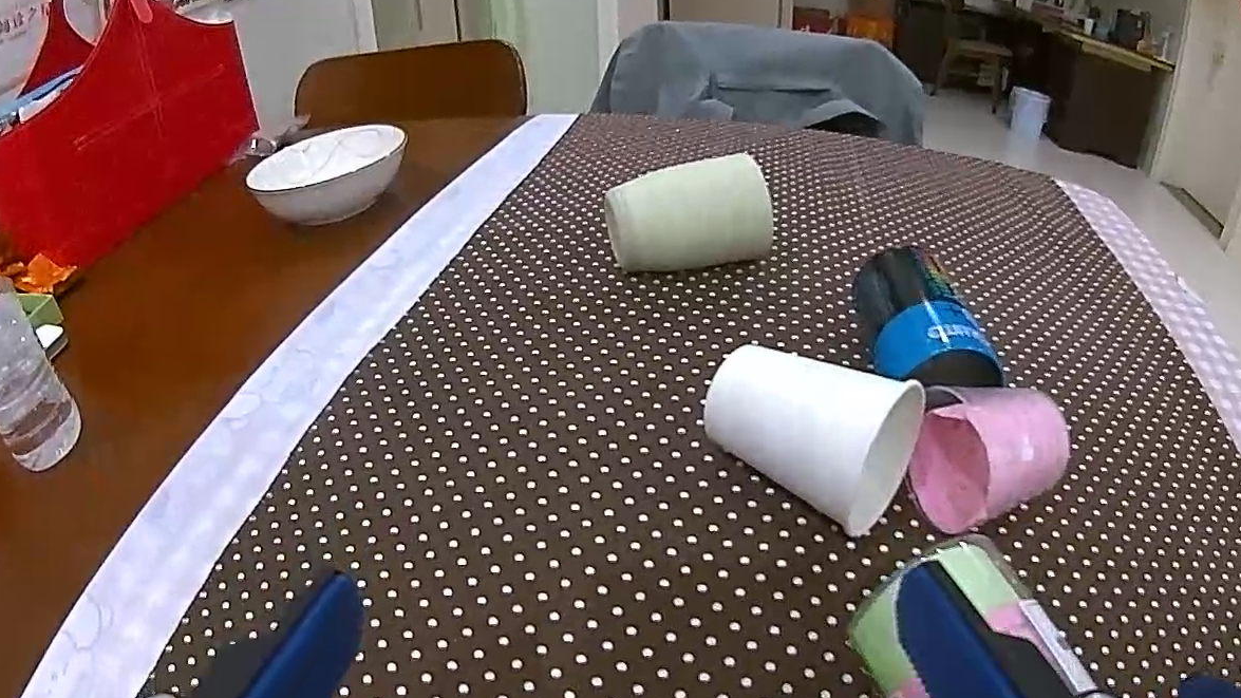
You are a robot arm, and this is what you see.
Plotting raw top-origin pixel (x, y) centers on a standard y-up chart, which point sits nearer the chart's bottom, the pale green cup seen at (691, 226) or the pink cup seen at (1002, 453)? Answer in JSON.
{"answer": "the pale green cup"}
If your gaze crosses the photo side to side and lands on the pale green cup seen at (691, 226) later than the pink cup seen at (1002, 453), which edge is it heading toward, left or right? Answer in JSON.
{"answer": "left"}
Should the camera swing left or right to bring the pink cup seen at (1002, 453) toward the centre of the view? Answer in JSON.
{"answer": "right"}
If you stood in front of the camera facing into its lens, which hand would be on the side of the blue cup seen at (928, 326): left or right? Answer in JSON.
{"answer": "left"}
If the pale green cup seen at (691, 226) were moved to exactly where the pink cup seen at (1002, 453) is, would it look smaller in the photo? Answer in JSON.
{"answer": "no"}
